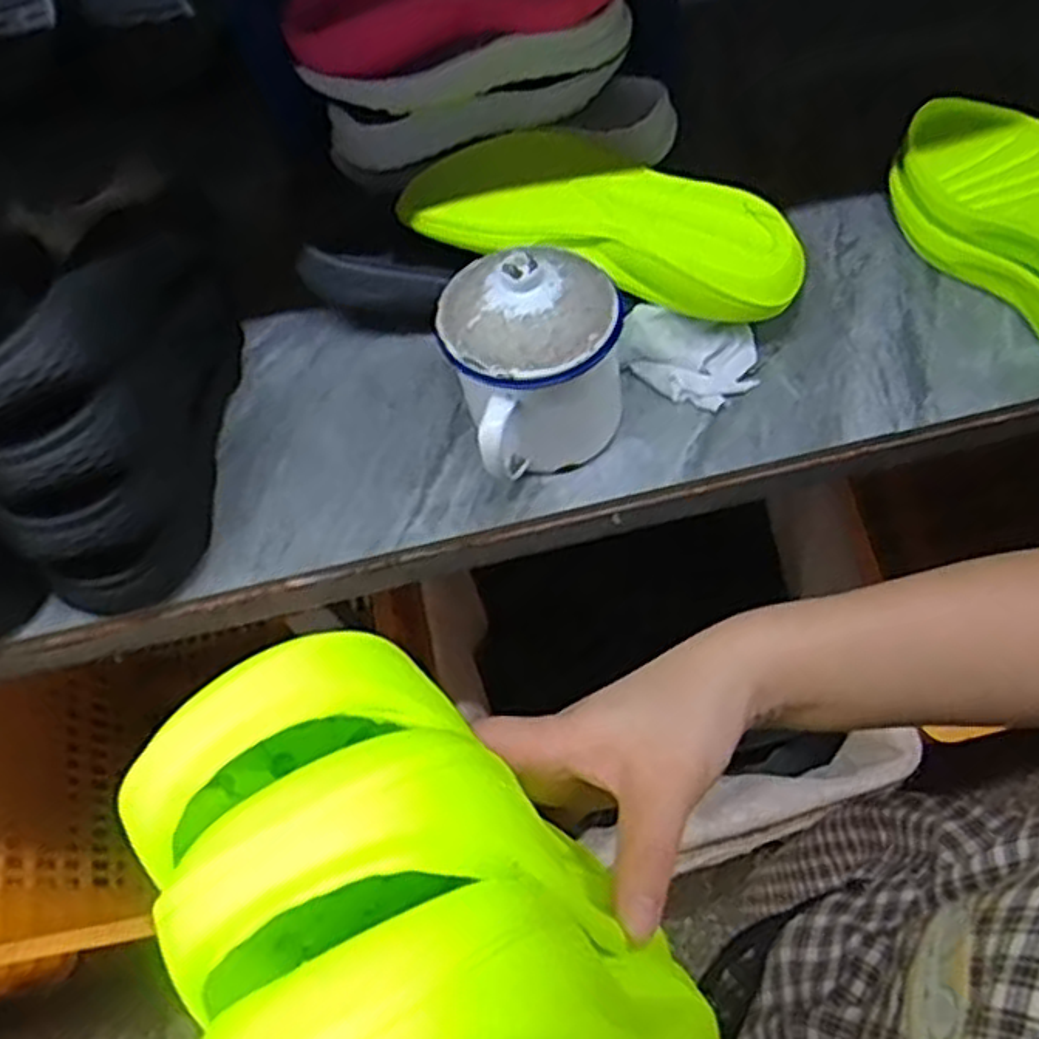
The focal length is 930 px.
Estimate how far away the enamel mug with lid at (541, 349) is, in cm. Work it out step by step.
Opposite edges: (522, 246), (521, 477)
True span: about 14.1 cm
Apparent span = sqrt((522 - 521)^2 + (477 - 246)^2) = 231 px
Depth = focal length * true span / apparent span = 930 * 14.1 / 231 = 56.8 cm
